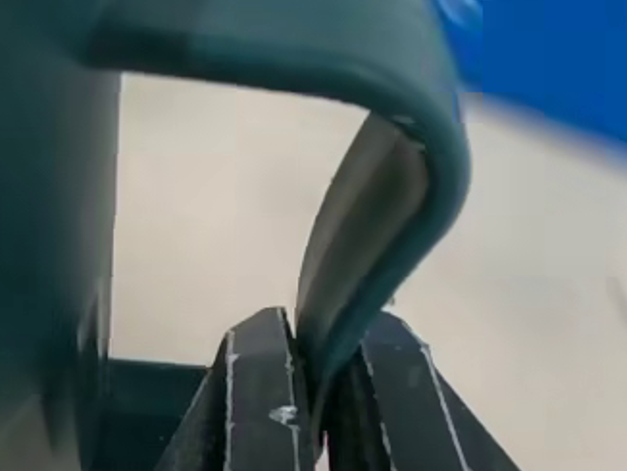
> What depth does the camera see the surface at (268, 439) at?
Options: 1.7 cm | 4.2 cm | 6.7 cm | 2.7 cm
6.7 cm
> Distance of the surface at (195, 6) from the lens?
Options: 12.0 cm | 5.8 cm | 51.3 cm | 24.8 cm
5.8 cm
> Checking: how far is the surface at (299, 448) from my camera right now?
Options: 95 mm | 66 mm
66 mm
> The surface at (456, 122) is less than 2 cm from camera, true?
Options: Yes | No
No
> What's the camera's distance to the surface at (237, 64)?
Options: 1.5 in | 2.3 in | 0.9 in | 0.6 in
2.3 in
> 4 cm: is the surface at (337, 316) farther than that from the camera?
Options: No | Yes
Yes
